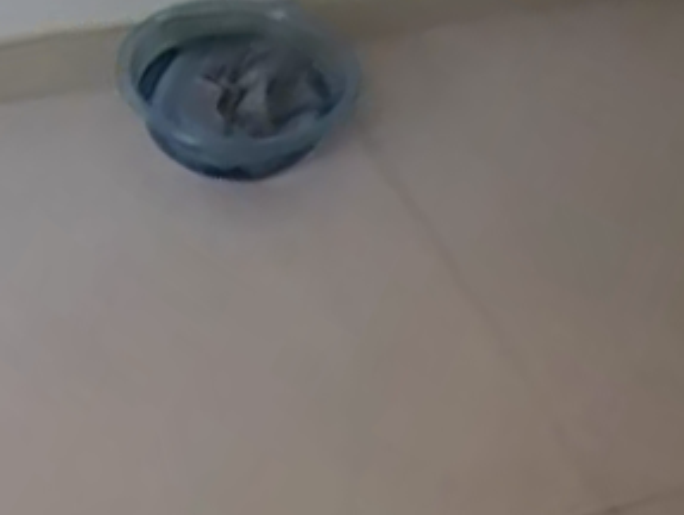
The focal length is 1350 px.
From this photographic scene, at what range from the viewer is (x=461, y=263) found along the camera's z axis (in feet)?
5.052

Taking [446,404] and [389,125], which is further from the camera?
[389,125]

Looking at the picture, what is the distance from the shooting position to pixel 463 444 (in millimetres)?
1442

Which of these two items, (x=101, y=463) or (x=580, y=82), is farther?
(x=580, y=82)

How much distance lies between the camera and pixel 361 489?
1.414m

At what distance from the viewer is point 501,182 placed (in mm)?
1616

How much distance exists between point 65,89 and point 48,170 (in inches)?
3.98

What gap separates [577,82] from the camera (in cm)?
180.5

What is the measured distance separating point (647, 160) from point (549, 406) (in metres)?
0.445

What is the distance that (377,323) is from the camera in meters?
1.510

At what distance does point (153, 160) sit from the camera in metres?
1.580

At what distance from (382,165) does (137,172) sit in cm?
30.6

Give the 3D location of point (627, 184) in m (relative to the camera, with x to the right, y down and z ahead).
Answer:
(0.363, -0.093, 1.760)

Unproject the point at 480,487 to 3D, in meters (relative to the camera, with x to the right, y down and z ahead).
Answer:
(0.143, 0.239, 1.426)

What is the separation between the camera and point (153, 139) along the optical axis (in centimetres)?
156.5

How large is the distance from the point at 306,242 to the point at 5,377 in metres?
0.391

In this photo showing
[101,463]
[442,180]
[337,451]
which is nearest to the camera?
[101,463]

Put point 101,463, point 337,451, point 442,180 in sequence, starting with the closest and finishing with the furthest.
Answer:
point 101,463 → point 337,451 → point 442,180

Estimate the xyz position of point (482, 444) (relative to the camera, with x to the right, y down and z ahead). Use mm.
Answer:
(148, 197, 1445)

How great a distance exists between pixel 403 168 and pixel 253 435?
0.440 meters

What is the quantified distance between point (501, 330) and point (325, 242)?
0.725ft

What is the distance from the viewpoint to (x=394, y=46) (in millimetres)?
1742

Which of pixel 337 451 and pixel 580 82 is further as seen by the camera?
pixel 580 82
